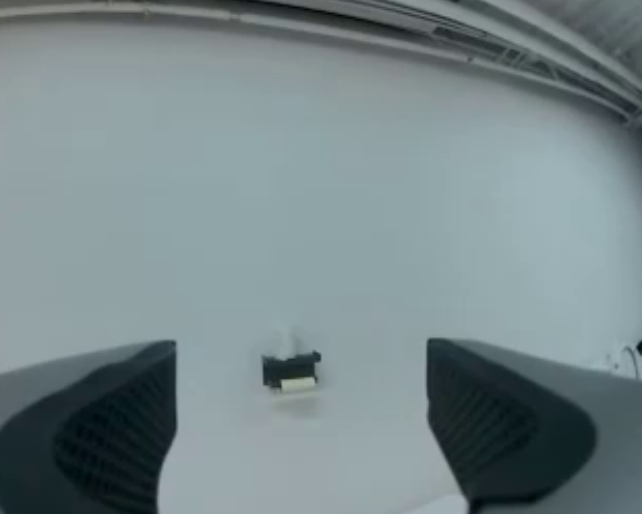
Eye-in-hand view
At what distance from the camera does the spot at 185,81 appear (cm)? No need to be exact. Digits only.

99

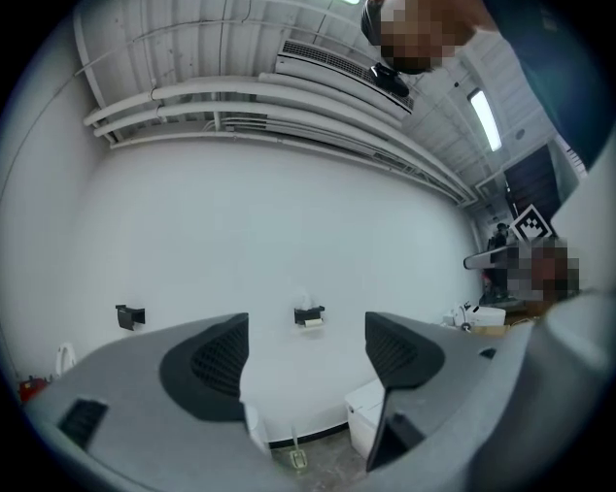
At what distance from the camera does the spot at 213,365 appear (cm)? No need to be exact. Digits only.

5

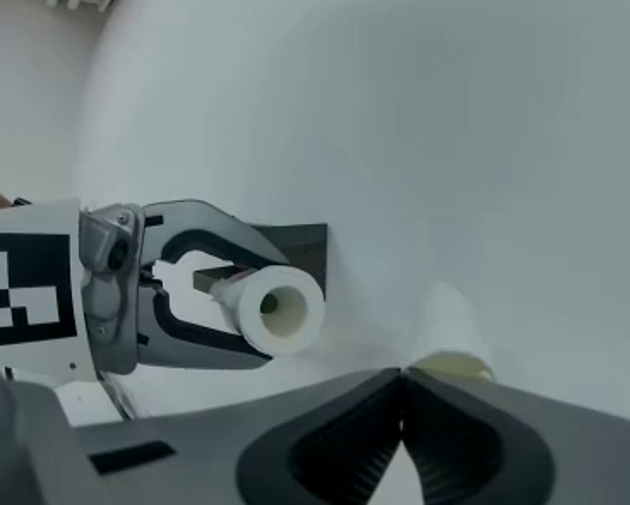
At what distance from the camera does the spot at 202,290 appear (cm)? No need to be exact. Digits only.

32

